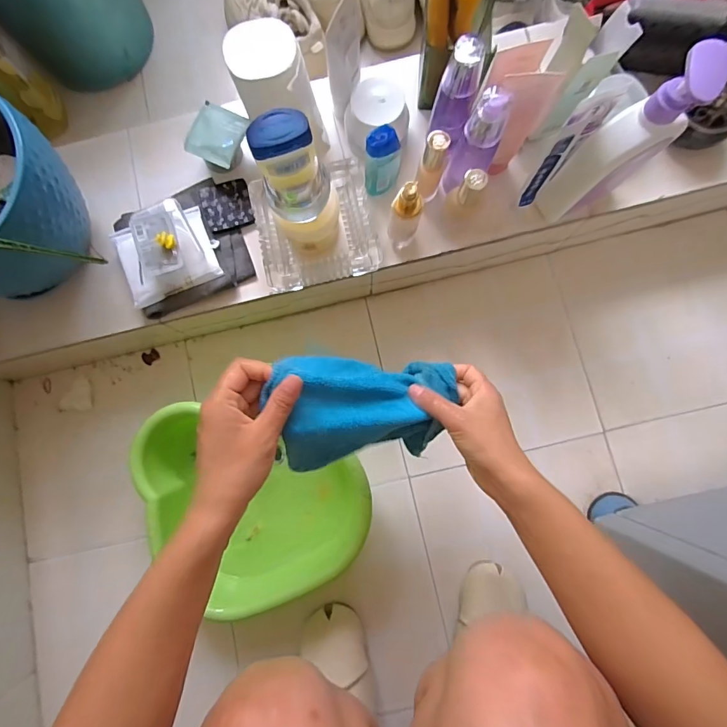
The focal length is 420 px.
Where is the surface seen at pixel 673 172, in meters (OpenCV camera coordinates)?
(0.400, -0.249, 0.552)

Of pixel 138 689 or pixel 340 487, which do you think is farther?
pixel 340 487

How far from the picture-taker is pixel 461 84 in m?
0.451

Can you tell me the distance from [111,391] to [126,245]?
0.760 ft

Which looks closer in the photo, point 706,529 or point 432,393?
point 432,393

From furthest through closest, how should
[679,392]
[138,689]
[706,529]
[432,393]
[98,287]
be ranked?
1. [679,392]
2. [98,287]
3. [706,529]
4. [432,393]
5. [138,689]

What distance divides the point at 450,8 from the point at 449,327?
15.55 inches

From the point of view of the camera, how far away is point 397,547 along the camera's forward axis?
0.617 meters

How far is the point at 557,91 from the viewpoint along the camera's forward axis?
44.4cm

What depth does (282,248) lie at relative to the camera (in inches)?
21.36

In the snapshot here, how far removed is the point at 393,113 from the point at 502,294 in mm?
307

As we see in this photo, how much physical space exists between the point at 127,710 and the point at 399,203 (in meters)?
0.477

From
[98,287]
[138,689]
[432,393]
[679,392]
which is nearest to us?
[138,689]

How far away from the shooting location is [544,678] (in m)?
0.249

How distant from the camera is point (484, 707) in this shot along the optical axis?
24.5cm

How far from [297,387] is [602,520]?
1.534 feet

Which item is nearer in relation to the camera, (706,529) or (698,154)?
(706,529)

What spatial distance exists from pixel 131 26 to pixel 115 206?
0.332 metres

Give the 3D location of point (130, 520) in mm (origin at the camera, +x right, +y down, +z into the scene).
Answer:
(-348, 233, 616)

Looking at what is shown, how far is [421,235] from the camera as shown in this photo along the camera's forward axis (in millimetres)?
548

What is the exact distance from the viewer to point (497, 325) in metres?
0.652

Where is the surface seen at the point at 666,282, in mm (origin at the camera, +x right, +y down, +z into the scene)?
(453, -123, 647)

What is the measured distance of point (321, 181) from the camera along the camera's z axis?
423mm
